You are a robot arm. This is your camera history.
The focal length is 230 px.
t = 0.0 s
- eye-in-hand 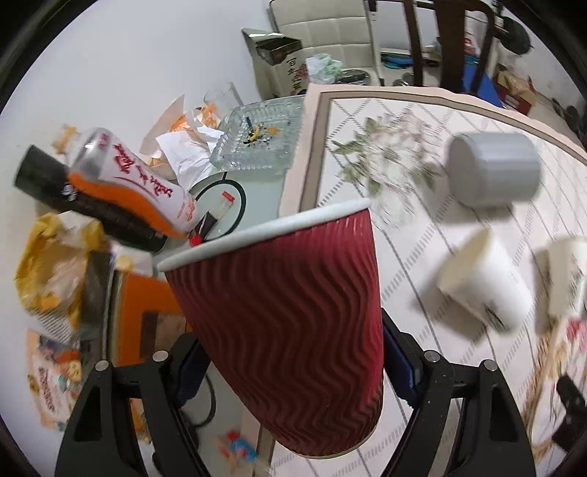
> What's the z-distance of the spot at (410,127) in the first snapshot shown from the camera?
28.0 cm
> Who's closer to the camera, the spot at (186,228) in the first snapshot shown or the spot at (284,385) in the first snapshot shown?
The spot at (284,385) in the first snapshot shown
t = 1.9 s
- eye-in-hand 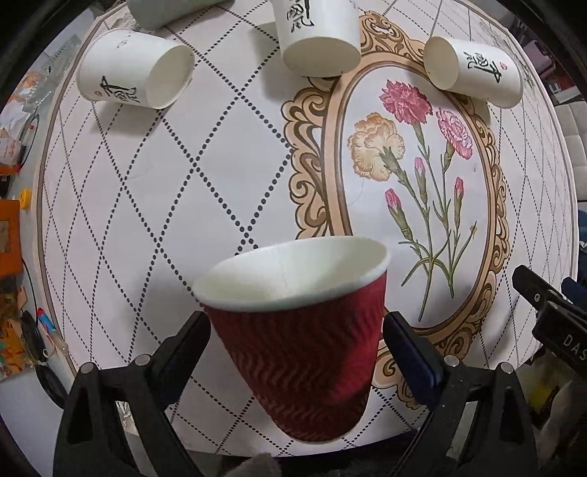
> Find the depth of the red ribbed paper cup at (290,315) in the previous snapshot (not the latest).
6.1 cm
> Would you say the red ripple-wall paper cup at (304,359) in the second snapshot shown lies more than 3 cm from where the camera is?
Yes
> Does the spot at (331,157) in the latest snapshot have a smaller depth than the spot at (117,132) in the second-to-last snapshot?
Yes
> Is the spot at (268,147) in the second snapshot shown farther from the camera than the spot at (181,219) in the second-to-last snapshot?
No
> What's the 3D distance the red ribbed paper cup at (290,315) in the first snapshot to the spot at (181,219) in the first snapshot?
28.2 cm
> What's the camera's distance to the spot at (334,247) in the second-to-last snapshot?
6.1 cm
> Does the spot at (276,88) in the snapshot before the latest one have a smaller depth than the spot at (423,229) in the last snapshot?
No
